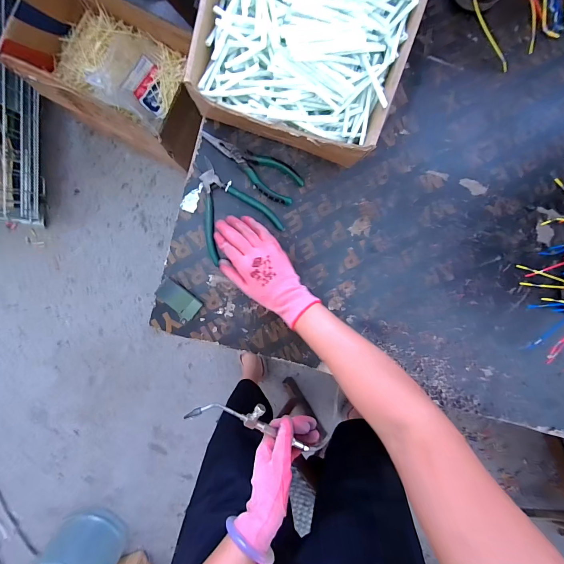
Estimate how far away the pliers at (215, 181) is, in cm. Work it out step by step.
Opposite edges: (208, 163), (217, 266)
Physical size across the view ≈ 15.4 cm
Size in the image = √((217 - 208)² + (266 - 163)²) = 103 px
Focal length ≈ 290 px
Depth = focal length · physical size / size in the image = 290 · 15.4 / 103 = 43.4 cm
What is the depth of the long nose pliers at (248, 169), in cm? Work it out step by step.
Opposite edges: (207, 141), (290, 198)
Physical size across the view ≈ 14.7 cm
Size in the image = √((290 - 207)² + (198 - 141)²) = 101 px
Depth = focal length · physical size / size in the image = 290 · 14.7 / 101 = 42.2 cm
